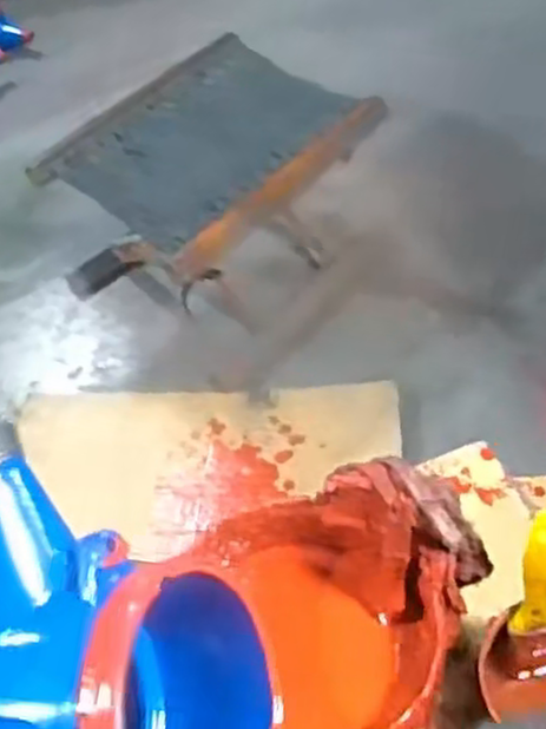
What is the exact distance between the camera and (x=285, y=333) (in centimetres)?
109.6

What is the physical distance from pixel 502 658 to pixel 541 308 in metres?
0.612

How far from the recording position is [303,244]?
112.0cm

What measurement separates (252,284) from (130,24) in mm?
782

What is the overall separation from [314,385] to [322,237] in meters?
0.222

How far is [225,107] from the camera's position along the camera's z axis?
1053 mm

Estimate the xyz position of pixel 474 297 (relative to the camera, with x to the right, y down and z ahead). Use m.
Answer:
(0.263, -0.087, 1.140)

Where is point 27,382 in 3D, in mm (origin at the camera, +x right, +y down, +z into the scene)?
(-299, 21, 1109)

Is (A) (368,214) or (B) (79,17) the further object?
(B) (79,17)

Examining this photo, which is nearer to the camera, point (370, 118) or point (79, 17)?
point (370, 118)

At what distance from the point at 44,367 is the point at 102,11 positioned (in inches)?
34.07

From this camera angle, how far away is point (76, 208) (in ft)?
4.099

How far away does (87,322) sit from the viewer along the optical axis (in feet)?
3.781

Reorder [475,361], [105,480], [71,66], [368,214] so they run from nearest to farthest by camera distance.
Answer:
1. [105,480]
2. [475,361]
3. [368,214]
4. [71,66]

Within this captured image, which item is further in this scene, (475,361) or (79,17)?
(79,17)

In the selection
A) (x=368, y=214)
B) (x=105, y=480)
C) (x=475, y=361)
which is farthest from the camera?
(x=368, y=214)

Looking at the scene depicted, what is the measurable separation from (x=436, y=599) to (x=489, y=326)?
63.5cm

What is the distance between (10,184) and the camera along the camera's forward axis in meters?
1.300

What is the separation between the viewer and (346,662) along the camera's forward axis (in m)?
0.603

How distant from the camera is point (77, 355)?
1.124 meters

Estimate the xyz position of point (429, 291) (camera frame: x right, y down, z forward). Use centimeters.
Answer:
(20.2, -9.4, 113.0)

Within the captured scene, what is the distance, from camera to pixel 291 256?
1.155 meters

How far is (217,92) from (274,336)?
12.00 inches
